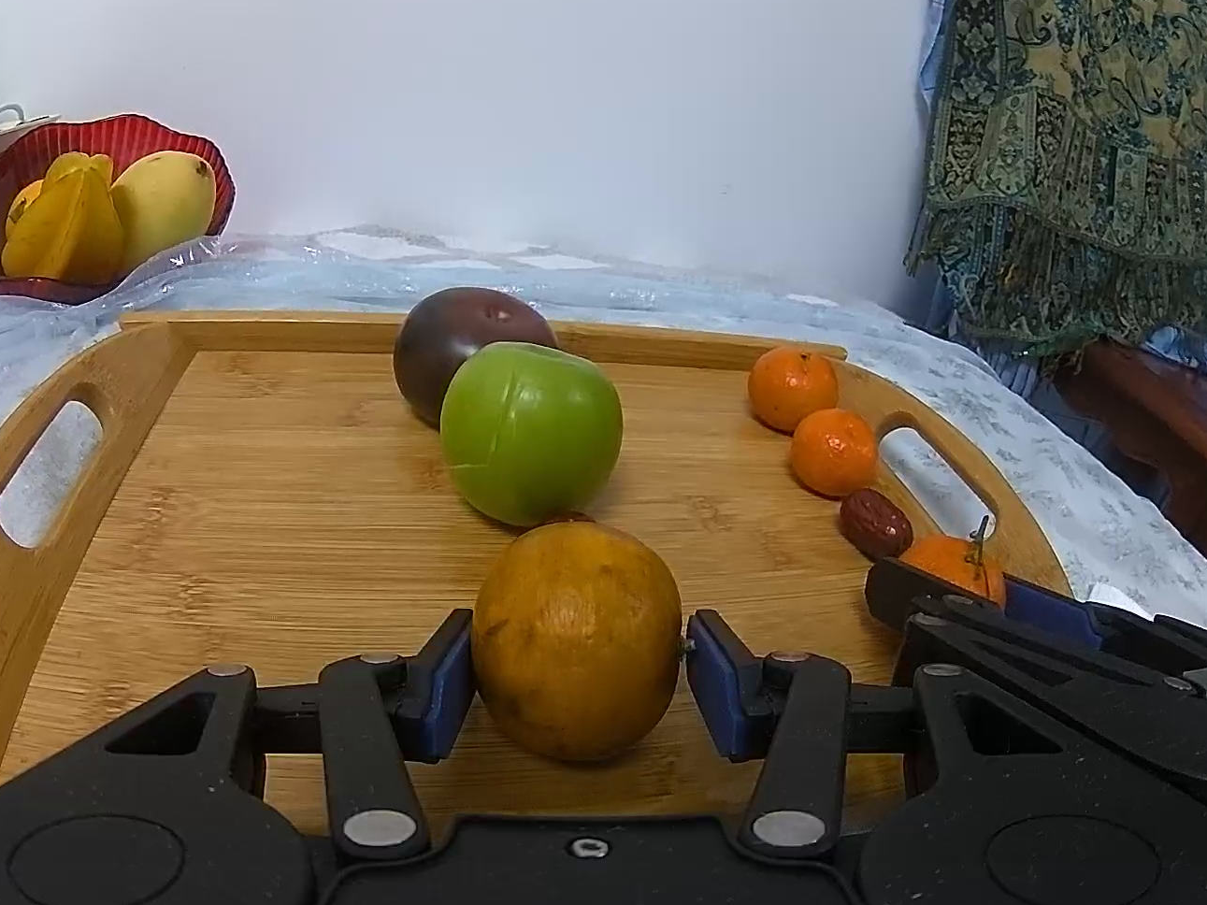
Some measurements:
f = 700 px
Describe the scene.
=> A black gripper with blue pads is positioned around a round, brownish-orange fruit on a wooden tray. Other fruit sits on the tray, including a green one, a dark purple one and some small orange ones. Behind it are a red bowl of yellow fruit, a white wall and a patterned, fringed cloth.
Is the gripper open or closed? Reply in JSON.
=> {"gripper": "open"}
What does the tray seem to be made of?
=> The tray seems to be made of wood, probably bamboo.
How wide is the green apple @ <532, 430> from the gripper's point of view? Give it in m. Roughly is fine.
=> 0.06
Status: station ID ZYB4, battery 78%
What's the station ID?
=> The station ID is ZYB4.
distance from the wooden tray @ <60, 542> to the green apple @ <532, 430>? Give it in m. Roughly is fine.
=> 0.16
